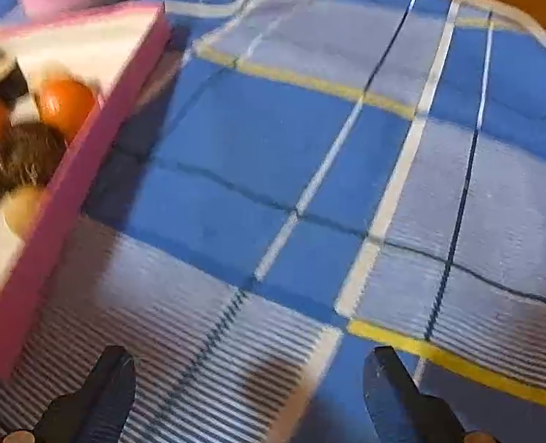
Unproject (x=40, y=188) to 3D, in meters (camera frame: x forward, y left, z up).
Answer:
(0.204, 0.117, 0.017)

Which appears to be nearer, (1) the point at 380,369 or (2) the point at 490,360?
(1) the point at 380,369

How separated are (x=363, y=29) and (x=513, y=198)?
200 mm

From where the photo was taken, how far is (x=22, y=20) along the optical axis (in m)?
0.426

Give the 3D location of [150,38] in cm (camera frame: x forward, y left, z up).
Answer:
(29.3, 8.6, 13.2)

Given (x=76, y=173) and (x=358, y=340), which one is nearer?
(x=358, y=340)

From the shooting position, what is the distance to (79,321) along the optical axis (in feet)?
0.585

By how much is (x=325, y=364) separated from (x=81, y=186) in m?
0.147

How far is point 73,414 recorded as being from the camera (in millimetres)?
80

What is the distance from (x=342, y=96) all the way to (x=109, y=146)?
15.1cm

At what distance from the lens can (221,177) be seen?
0.775ft

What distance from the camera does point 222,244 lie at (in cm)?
20.8

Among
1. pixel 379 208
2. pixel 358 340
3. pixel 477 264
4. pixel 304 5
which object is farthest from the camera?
pixel 304 5

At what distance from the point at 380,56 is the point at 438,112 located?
7.6cm

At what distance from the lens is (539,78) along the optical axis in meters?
0.294

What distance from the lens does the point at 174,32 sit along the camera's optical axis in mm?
347

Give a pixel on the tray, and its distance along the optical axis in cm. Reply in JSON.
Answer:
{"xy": [84, 177], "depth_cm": 21.6}

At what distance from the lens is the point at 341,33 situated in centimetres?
34.2
